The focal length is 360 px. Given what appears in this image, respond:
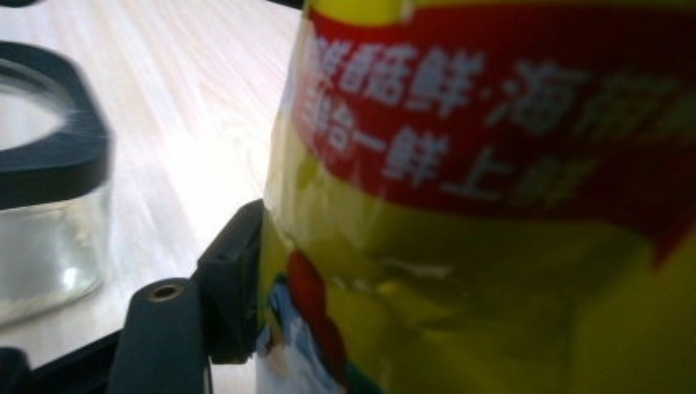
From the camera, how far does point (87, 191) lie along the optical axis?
11.7 cm

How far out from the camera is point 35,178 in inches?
4.00

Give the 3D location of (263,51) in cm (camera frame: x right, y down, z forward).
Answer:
(-10.2, -17.6, 43.2)

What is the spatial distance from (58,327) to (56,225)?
0.054 m

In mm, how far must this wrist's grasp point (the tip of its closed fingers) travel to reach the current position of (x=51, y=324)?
145

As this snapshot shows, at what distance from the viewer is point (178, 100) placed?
0.967 ft

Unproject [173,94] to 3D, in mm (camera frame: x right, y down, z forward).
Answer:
(-146, -86, 298)

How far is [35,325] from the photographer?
0.146 meters

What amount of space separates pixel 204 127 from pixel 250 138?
0.120 ft

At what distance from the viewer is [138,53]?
1.051 feet

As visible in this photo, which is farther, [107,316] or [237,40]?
[237,40]

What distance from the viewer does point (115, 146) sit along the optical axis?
0.764ft

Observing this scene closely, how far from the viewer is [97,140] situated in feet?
0.388

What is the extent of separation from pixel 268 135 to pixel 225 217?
0.108m

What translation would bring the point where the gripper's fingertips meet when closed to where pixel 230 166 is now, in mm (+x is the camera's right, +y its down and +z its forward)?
(-95, -29, 151)

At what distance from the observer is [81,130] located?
0.389 feet

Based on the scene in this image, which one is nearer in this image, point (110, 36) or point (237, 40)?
point (110, 36)

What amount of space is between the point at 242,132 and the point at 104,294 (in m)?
0.169

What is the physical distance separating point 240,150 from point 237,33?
23.4 cm

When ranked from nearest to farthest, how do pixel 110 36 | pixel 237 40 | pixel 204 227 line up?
pixel 204 227
pixel 110 36
pixel 237 40

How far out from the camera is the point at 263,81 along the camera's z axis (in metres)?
0.378

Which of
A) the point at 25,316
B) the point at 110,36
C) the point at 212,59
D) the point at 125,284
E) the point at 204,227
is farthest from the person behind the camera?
the point at 212,59

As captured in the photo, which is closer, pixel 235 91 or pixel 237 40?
pixel 235 91

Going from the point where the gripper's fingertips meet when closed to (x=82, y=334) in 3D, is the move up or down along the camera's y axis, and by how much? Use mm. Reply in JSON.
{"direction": "down", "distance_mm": 52}

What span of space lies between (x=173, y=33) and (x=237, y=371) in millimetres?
353

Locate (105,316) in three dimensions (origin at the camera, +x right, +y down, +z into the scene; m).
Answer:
(-0.108, 0.054, 0.159)
